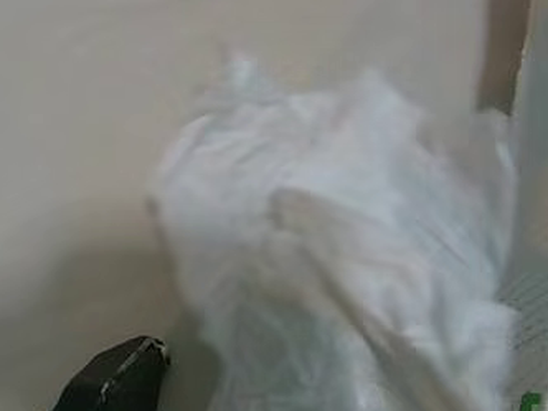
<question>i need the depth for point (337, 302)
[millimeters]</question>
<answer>87</answer>
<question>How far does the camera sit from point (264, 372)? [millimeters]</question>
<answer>95</answer>
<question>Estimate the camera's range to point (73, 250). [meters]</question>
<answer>0.119</answer>
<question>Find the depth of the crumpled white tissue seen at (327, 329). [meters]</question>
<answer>0.088</answer>
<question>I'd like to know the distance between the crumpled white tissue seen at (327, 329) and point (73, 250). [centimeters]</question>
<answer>5.3</answer>
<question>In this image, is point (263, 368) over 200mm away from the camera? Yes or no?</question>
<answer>No.</answer>
